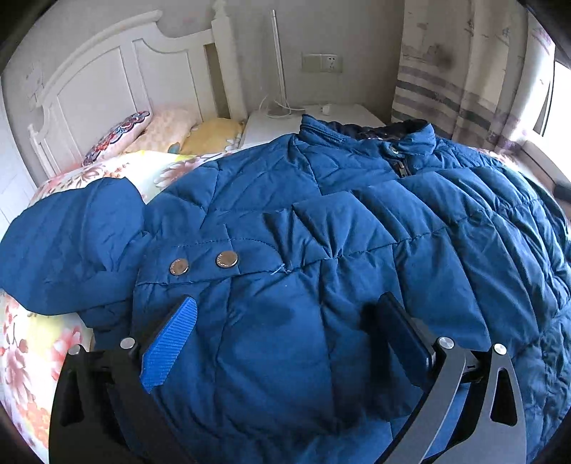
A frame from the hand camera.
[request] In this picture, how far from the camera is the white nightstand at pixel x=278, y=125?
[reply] The z-distance from the camera to the white nightstand at pixel x=278, y=125 is 28.0 inches.
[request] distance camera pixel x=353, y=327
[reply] Looking through the camera, pixel x=353, y=327 is about 4.0 inches away.
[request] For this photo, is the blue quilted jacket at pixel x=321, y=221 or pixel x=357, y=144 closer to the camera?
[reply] From the camera's viewpoint, the closer of the blue quilted jacket at pixel x=321, y=221 and pixel x=357, y=144 is the blue quilted jacket at pixel x=321, y=221.
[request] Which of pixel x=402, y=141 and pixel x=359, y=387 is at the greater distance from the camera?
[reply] Of pixel x=402, y=141 and pixel x=359, y=387, the one with the larger depth is pixel x=402, y=141.
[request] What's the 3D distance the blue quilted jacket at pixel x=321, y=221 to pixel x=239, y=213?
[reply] The direct distance between the blue quilted jacket at pixel x=321, y=221 and pixel x=239, y=213 works out to 2.7 inches.
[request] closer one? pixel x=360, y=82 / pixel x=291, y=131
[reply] Between pixel x=291, y=131 and pixel x=360, y=82, the nearer to the camera turns out to be pixel x=291, y=131.
